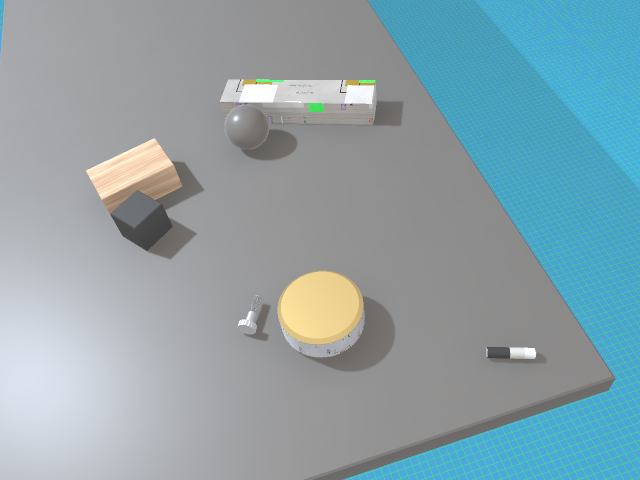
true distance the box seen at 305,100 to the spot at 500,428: 93.1 centimeters
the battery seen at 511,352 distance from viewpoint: 57.9 centimeters
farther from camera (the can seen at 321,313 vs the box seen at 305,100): The box
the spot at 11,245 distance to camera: 74.5 centimeters
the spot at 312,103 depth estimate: 79.3 centimeters
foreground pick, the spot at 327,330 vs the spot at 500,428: The spot at 327,330
